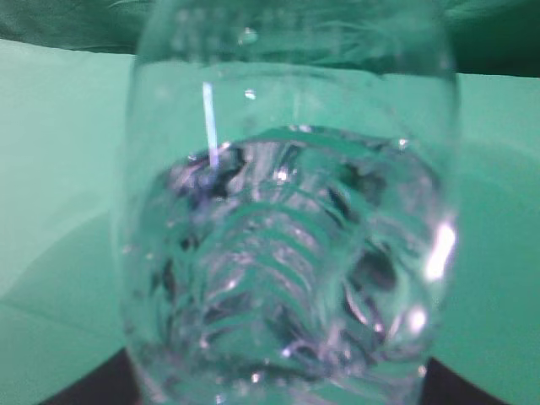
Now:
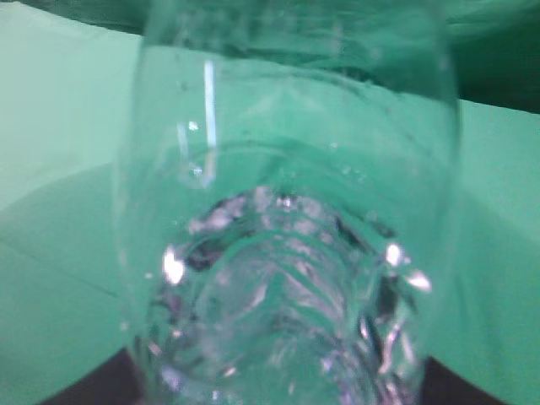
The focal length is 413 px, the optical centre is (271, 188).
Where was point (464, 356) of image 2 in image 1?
out of view
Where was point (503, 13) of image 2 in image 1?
out of view
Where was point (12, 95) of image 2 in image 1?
[2, 135]
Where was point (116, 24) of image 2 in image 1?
[100, 46]
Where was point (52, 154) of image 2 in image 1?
[64, 195]
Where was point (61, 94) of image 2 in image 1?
[58, 127]
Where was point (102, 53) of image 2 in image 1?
[93, 77]
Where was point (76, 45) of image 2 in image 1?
[62, 73]
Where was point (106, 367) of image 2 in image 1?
on the gripper
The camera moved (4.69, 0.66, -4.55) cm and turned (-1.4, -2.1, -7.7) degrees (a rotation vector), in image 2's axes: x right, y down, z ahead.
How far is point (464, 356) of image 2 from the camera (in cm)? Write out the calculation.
Match in image 1: out of view, so can't triangulate
Depth ~ 19.7 cm
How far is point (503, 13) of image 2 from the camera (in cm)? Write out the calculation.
Match in image 1: out of view, so can't triangulate
Depth ~ 38.4 cm
